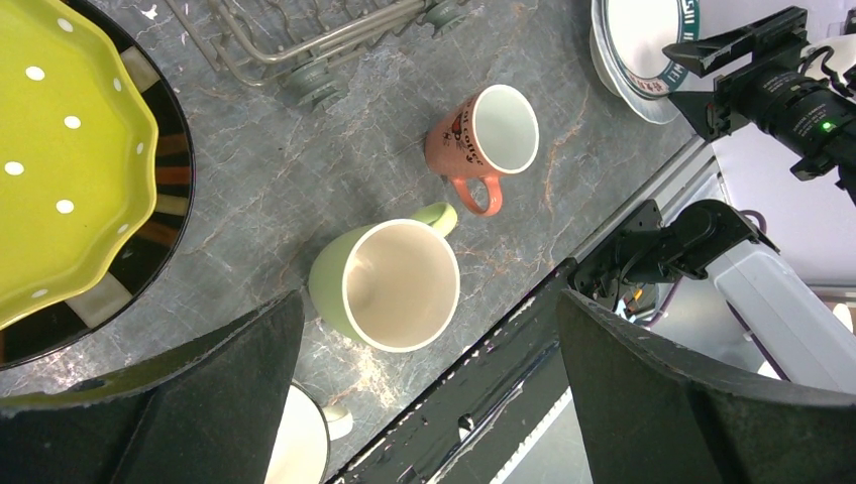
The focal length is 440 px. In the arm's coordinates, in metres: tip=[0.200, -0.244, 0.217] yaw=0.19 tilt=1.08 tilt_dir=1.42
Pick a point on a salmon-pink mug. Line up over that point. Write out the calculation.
Salmon-pink mug: pixel (498, 143)
Spot straight below the gripper: (285, 293)
Error right in the picture ≈ 0.157 m
Error up in the picture ≈ 0.124 m
Picture right, in the arm's axes = (cos(yaw), sin(yaw)) = (cos(0.19), sin(0.19)) = (0.982, 0.189)
Picture up, in the arm's axes = (-sin(yaw), cos(yaw)) = (-0.189, 0.982)
Move = error right × picture right + error up × picture up = 0.157 × (0.982, 0.189) + 0.124 × (-0.189, 0.982) = (0.131, 0.151) m
New position = tip + move = (0.200, -0.244) + (0.131, 0.151) = (0.331, -0.093) m
Distance to move = √(0.131² + 0.151²) = 0.200 m
Lined up before moving (within 0.02 m)? 0.200 ≥ 0.02, so no
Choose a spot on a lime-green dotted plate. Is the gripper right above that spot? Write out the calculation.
Lime-green dotted plate: pixel (79, 126)
Spot straight below the gripper: (285, 293)
Error right in the picture ≈ -0.123 m
Error up in the picture ≈ 0.095 m
Picture right, in the arm's axes = (cos(yaw), sin(yaw)) = (cos(0.19), sin(0.19)) = (0.982, 0.189)
Picture up, in the arm's axes = (-sin(yaw), cos(yaw)) = (-0.189, 0.982)
Move = error right × picture right + error up × picture up = -0.123 × (0.982, 0.189) + 0.095 × (-0.189, 0.982) = (-0.139, 0.070) m
New position = tip + move = (0.200, -0.244) + (-0.139, 0.070) = (0.061, -0.174) m
Distance to move = √((-0.139)² + 0.070²) = 0.156 m
Lined up (within 0.02 m)? 0.156 ≥ 0.02, so no
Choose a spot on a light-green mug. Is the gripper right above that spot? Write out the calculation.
Light-green mug: pixel (385, 274)
Spot straight below the gripper: (285, 293)
Error right in the picture ≈ 0.071 m
Error up in the picture ≈ 0.014 m
Picture right, in the arm's axes = (cos(yaw), sin(yaw)) = (cos(0.19), sin(0.19)) = (0.982, 0.189)
Picture up, in the arm's axes = (-sin(yaw), cos(yaw)) = (-0.189, 0.982)
Move = error right × picture right + error up × picture up = 0.071 × (0.982, 0.189) + 0.014 × (-0.189, 0.982) = (0.067, 0.027) m
New position = tip + move = (0.200, -0.244) + (0.067, 0.027) = (0.267, -0.217) m
Distance to move = √(0.067² + 0.027²) = 0.072 m
Lined up (within 0.02 m)? 0.072 ≥ 0.02, so no
